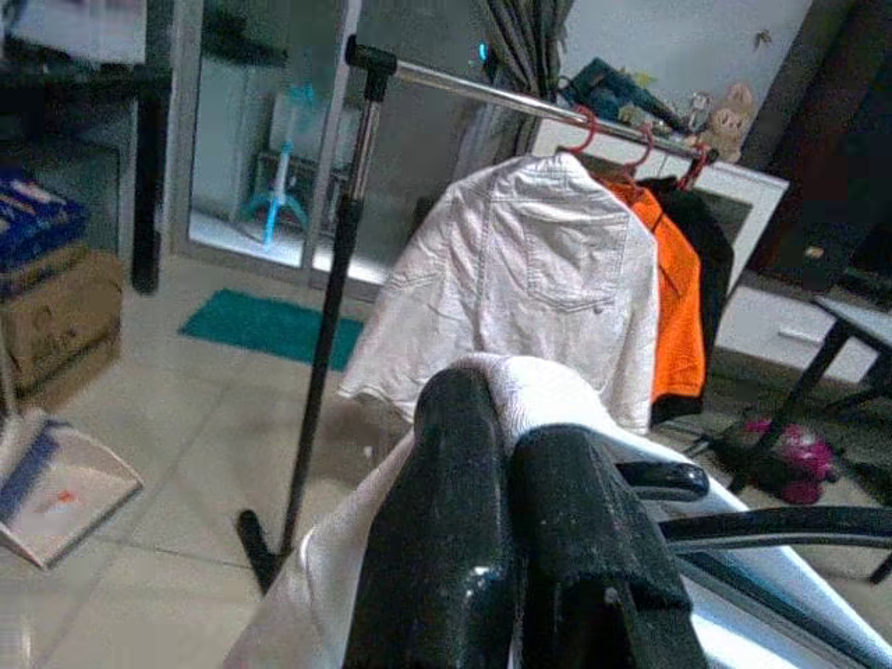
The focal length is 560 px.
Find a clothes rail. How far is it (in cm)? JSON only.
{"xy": [558, 113], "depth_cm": 78.0}
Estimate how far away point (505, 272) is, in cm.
89.3
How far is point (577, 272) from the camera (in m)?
0.867
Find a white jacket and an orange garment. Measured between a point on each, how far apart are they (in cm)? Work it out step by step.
White jacket: at (531, 278), depth ≈ 88.4 cm
Orange garment: at (675, 307), depth ≈ 89.9 cm
Gap in the image plane ≈ 23.6 cm
Depth gap = 89.9 - 88.4 = 1.5 cm
Total distance = √(gap in the image plane² + depth gap²) = √(23.6² + 1.5²) = 23.6 cm
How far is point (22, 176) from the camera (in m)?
1.097
